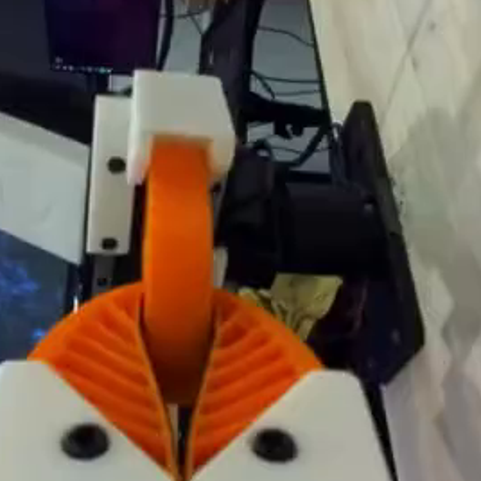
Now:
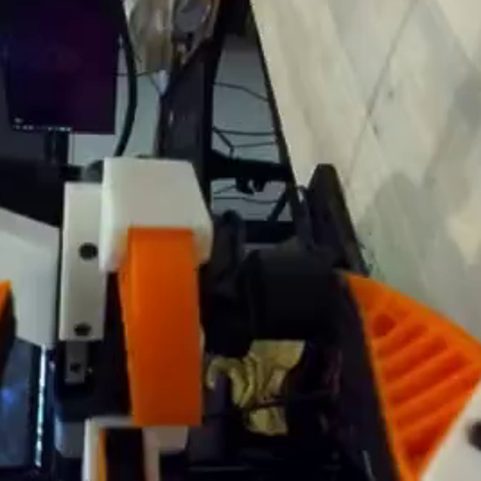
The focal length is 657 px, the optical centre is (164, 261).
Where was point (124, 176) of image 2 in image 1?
[152, 87]
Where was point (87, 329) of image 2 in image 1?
[113, 243]
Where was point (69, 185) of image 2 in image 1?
[99, 99]
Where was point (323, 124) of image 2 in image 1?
[363, 60]
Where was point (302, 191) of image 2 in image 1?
[337, 128]
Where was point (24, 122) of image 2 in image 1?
[64, 63]
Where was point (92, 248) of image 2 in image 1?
[120, 162]
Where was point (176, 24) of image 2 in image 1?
out of view
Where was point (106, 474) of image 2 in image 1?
hidden
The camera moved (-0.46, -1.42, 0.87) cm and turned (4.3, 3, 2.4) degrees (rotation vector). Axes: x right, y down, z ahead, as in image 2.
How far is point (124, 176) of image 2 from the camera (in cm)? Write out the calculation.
Same point in image 1: (152, 87)
Lens distortion: small
Without the rotation = (152, 87) rotated by (-4.3, -3, -2.4) degrees = (112, 140)
Shift in y = 140 - 176 = -36 px
Pixels from centre = 140 - 261 = -121 px
Depth = (focal length * move down - pixels from centre * move ahead) / shift = (657 * (-1.42) - (-121) * 0.87) / (-36) = (-932.94 - (-105.27)) / (-36) = -827.67 / (-36) = 23.0 cm
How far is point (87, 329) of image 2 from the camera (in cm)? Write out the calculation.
Same point in image 1: (113, 243)
Lens distortion: small
Without the rotation = (113, 243) rotated by (-4.3, -3, -2.4) degrees = (78, 295)
Shift in y = 295 - 329 = -34 px
Pixels from centre = 295 - 261 = 34 px
Depth = (focal length * move down - pixels from centre * move ahead) / shift = (657 * (-1.42) - 34 * 0.87) / (-34) = (-932.94 - 29.58) / (-34) = -962.52 / (-34) = 28.3 cm
